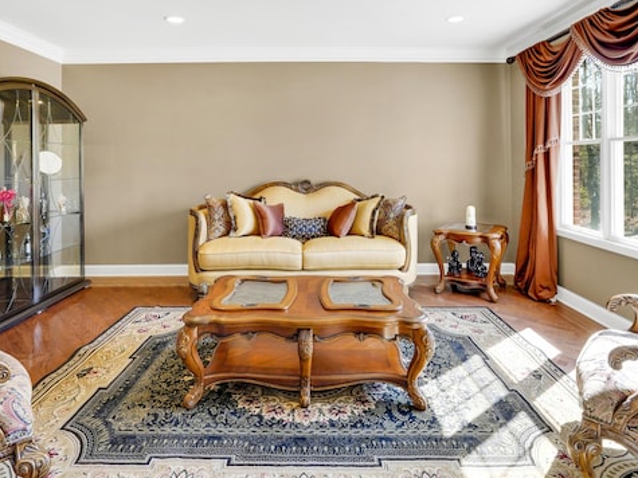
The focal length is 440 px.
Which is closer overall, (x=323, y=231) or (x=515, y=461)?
(x=515, y=461)

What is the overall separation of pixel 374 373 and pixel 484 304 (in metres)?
2.17

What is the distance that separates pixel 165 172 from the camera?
16.2 ft

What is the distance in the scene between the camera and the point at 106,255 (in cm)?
500

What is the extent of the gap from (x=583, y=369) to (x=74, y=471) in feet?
6.51

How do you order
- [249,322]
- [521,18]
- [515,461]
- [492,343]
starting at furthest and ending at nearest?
[521,18] > [492,343] > [249,322] > [515,461]

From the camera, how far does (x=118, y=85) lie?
16.0 ft

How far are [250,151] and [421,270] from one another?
234cm

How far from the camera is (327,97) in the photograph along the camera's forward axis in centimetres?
488

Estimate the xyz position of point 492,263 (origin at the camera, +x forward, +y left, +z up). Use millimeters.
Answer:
(4122, -1618, -232)

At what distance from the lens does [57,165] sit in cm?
423

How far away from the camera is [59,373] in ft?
8.66

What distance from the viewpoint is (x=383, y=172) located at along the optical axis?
494 centimetres

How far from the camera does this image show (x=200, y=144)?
194 inches

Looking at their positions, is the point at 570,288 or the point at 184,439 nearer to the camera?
the point at 184,439

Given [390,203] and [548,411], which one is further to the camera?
[390,203]

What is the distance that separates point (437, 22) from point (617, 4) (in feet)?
4.44

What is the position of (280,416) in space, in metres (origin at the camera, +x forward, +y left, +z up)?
(2.17, 0.19, -0.87)

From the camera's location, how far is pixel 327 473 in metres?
1.75

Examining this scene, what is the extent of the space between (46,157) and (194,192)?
1443 millimetres

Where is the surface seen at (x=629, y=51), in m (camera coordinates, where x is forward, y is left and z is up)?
(2.88, -2.03, 1.23)

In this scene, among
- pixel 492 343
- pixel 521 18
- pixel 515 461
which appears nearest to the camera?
pixel 515 461

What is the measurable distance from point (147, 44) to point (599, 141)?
4.37 metres
